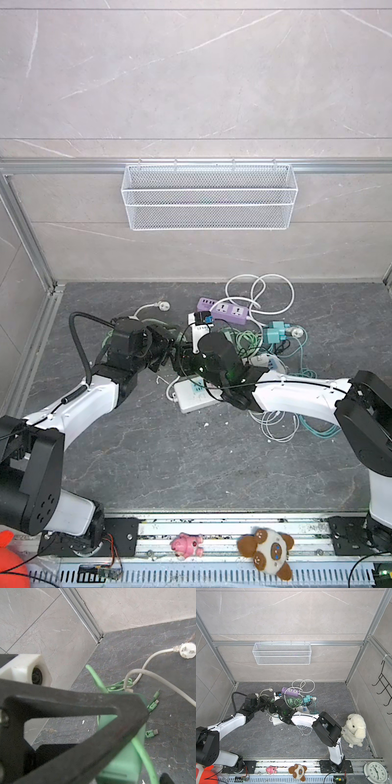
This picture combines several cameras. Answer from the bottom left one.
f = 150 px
**Question:** The surface at x=182, y=596 and the surface at x=154, y=609: which is further from the camera?
A. the surface at x=154, y=609
B. the surface at x=182, y=596
**Answer:** A

**Question:** Checking: how far is the surface at x=131, y=772 from my camera right now?
A. 28.9 centimeters
B. 18.1 centimeters
C. 11.3 centimeters
D. 7.0 centimeters
**Answer:** D

**Question:** What's the distance from my viewpoint to the surface at x=185, y=748?
A. 9.8 centimeters
B. 20.7 centimeters
**Answer:** B

**Question:** Which is nearest the camera out of the surface at x=93, y=660 and the surface at x=139, y=720?
A. the surface at x=93, y=660
B. the surface at x=139, y=720
**Answer:** B

